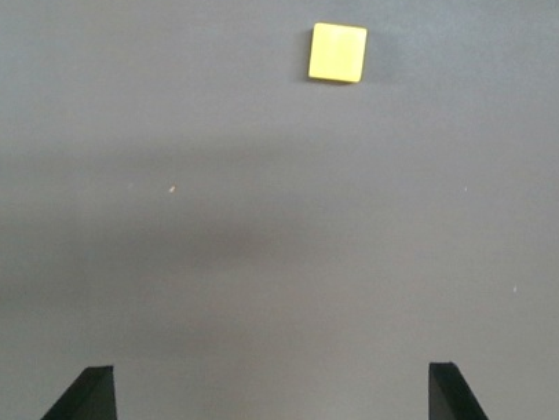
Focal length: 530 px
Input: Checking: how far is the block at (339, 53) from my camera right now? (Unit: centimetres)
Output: It's roughly 51.9 cm from the lens.
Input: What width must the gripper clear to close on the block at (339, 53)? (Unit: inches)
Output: Somewhere near 2.2 in.
